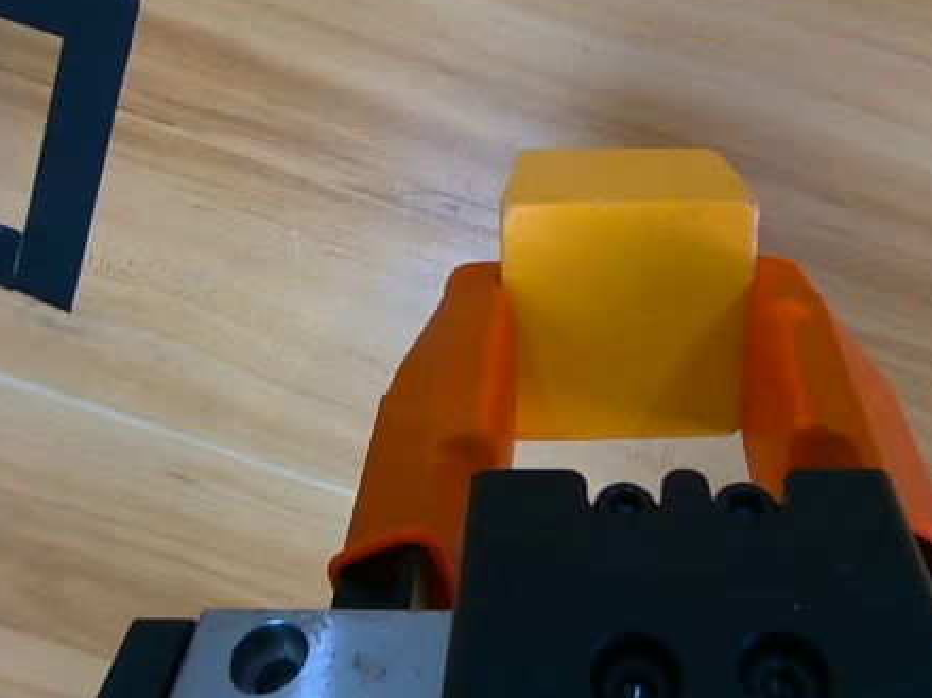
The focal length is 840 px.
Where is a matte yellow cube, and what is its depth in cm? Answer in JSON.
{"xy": [625, 245], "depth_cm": 13.1}
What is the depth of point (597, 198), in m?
0.131
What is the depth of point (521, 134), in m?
0.244
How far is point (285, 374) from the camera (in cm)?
26.2
